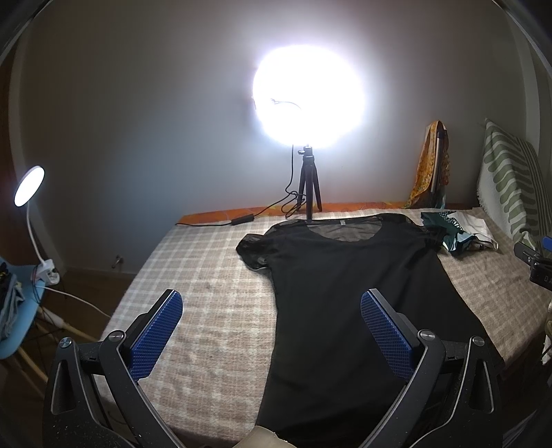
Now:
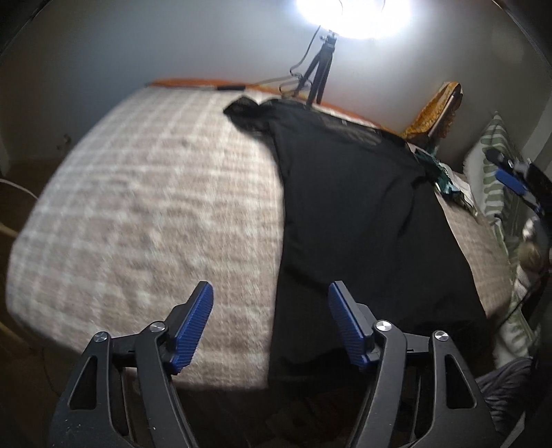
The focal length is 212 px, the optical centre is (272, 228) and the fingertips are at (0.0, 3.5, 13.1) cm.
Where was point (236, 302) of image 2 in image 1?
[240, 394]
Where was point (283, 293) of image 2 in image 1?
[268, 389]
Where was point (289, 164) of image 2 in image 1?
[282, 294]
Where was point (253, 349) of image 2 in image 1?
[248, 420]
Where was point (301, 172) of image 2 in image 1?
[290, 300]
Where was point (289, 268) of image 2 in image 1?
[274, 374]
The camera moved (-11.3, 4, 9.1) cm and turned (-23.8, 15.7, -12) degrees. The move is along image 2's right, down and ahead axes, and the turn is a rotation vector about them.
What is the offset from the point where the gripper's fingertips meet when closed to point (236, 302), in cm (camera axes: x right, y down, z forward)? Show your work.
Same point in image 1: (240, 394)
Lens distortion: too large to triangulate
Depth by eye ≈ 16.4 cm
Right of the camera ≈ -2.9 cm
Down from the camera ≈ 6.1 cm
From the fingertips = (right, down, depth) - fingertips = (-2.9, 6.1, 16.4) - (0.0, 3.5, 13.1) = (-2.9, 2.6, 3.3) cm
Between the fingers? no
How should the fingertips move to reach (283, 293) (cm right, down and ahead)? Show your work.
Same point in image 1: (268, 389)
Lens distortion: too large to triangulate
Depth by eye ≈ 17.1 cm
Right of the camera ≈ 0.9 cm
Down from the camera ≈ 5.5 cm
From the fingertips = (right, down, depth) - fingertips = (0.9, 5.5, 17.1) - (0.0, 3.5, 13.1) = (0.9, 2.0, 4.0) cm
Between the fingers? no
